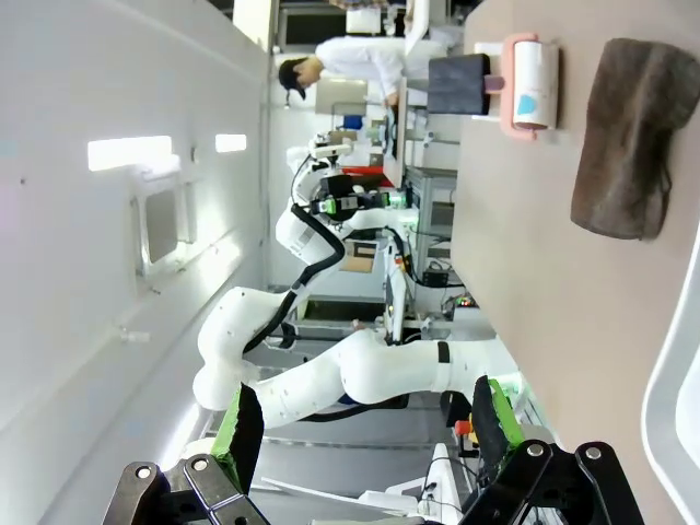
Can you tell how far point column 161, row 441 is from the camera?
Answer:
Approx. 2.80m.
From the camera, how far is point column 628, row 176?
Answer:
Approx. 0.24m.
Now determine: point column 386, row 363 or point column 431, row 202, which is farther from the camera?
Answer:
Point column 431, row 202.
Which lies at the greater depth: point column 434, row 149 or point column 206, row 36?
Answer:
Point column 206, row 36.
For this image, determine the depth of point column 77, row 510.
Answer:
Approx. 1.64m.
